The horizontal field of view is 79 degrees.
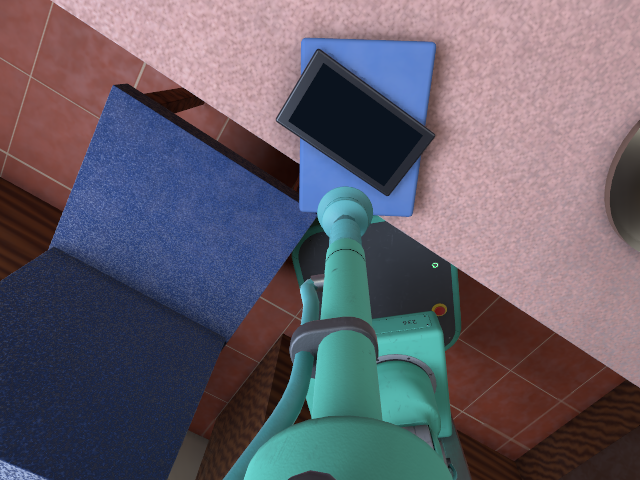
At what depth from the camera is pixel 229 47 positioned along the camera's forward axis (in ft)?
1.599

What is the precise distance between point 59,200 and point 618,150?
5.383 feet

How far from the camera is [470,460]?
1695 millimetres

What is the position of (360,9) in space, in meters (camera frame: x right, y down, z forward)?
(0.048, -0.274, 0.463)

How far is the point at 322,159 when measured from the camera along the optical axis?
51.4cm

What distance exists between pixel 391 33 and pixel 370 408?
483 mm

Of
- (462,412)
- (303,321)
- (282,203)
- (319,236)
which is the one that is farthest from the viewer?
(462,412)

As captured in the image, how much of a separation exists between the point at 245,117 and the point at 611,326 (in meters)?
0.657

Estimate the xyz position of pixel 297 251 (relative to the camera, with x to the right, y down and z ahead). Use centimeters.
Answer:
(-6.8, 3.5, 118.4)

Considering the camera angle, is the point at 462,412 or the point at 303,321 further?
the point at 462,412

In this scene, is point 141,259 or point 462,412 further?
point 462,412

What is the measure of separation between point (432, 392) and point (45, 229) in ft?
4.399

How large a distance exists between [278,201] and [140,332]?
0.442m

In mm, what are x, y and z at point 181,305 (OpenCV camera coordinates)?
(-359, 170, 1009)

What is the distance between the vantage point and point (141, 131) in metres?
0.826

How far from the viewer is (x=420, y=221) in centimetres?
57.1

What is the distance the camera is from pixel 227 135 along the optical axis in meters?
1.307

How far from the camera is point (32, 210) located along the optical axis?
137.0 cm

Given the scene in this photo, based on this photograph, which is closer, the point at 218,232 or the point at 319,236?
the point at 218,232

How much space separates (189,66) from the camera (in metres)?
0.499

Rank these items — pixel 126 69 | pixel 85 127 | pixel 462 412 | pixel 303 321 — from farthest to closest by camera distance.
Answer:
pixel 462 412 > pixel 85 127 > pixel 126 69 > pixel 303 321

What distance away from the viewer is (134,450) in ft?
2.288

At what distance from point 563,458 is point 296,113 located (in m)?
1.978
